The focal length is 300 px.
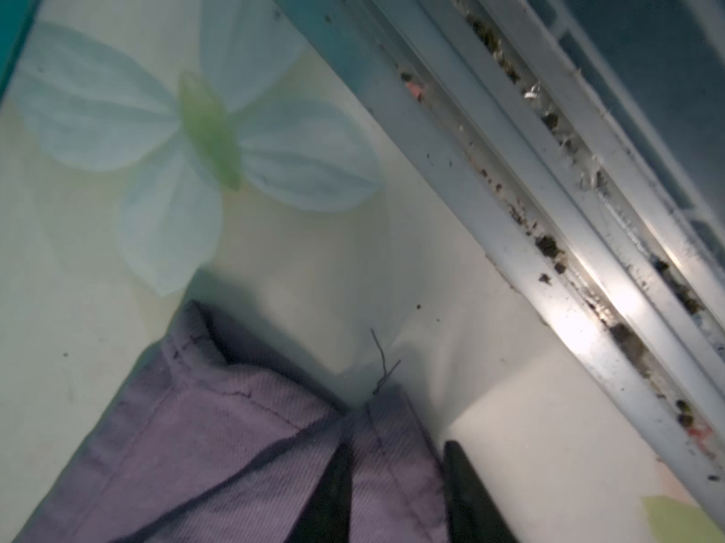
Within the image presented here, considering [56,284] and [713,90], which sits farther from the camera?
[56,284]

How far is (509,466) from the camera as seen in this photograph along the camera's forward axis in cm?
10.5

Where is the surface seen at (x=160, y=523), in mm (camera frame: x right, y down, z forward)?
(-72, 84, 114)

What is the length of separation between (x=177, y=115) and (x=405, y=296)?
3.51 inches

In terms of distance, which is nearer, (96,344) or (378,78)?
(378,78)

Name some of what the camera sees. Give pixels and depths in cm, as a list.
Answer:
- trousers (234,446): 10.5 cm
- metal rail (563,282): 10.0 cm

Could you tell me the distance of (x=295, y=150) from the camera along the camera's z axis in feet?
0.326

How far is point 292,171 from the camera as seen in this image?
0.329 feet

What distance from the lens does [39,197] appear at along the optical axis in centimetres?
11.2

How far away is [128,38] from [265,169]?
0.052 metres

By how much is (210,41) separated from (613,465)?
0.615 feet

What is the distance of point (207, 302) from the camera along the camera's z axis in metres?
0.110

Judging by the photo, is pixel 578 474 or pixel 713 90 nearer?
pixel 713 90

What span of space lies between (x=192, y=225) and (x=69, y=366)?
0.231 feet

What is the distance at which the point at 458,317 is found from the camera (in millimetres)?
100

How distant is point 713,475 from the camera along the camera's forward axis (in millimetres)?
108

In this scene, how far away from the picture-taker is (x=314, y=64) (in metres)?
0.095

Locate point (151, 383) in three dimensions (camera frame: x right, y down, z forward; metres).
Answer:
(-0.072, 0.036, 0.111)
